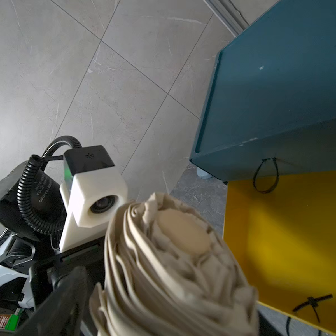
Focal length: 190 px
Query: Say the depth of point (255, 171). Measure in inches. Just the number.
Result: 9.7
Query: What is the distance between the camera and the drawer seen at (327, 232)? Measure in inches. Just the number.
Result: 10.0
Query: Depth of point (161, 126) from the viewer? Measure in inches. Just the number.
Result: 26.7
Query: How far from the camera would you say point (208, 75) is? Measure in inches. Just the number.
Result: 26.6
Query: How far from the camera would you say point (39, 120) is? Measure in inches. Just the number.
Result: 21.3
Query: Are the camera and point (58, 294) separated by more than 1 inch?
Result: Yes.
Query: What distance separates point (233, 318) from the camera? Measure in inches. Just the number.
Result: 2.6
